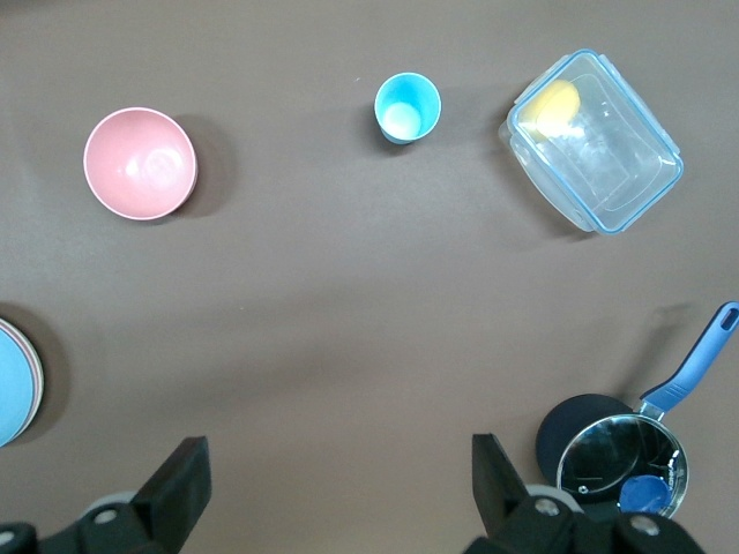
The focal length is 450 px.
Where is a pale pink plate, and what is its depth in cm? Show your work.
Position in the image: (140, 155)
Edge pixels: (101, 202), (178, 125)
Apparent size = √((178 - 101)² + (202 - 125)²) = 109 px
Physical size ≈ 13.6 cm
Distance from the camera = focal length · physical size / apparent size = 450 · 13.6 / 109 = 56.1 cm
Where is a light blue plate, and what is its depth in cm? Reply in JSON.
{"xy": [16, 374], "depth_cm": 59.1}
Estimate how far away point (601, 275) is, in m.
0.621
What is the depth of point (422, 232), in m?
0.609
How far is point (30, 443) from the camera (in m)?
0.629
